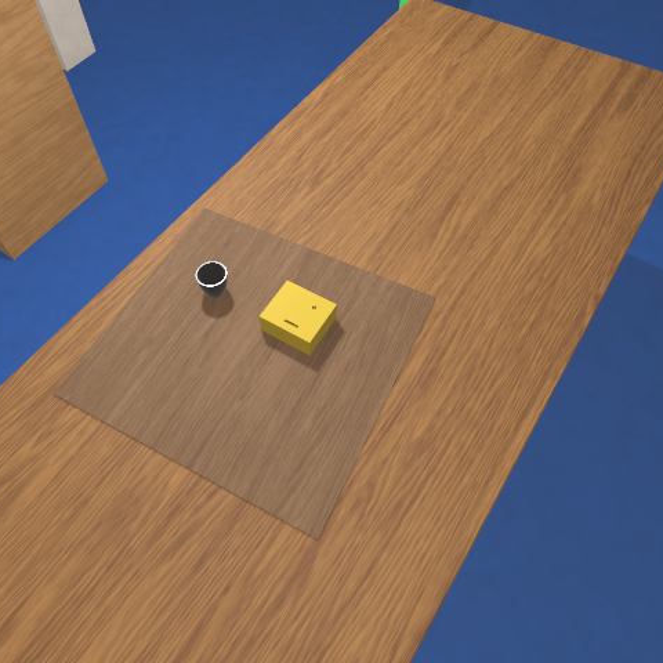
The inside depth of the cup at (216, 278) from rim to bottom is 0.038 m.
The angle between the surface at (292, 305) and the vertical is 90 deg.
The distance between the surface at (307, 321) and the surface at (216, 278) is 0.169 m.
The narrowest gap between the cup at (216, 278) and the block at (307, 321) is 0.075 m.
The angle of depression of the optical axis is 58 deg.
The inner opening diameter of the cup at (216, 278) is 0.042 m.
